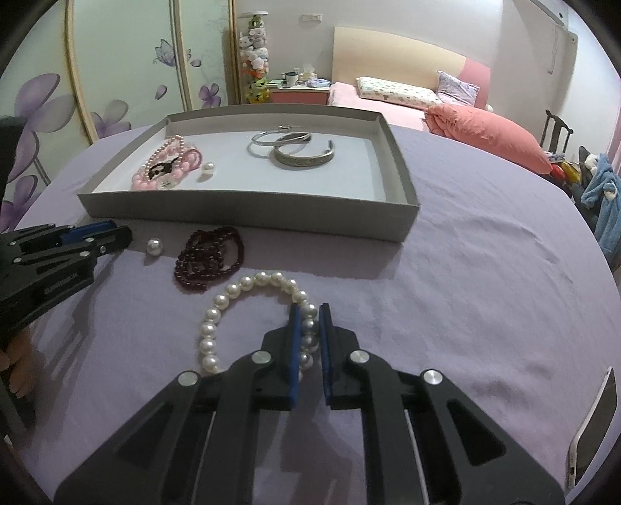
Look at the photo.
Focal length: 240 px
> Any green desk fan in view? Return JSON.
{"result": false}
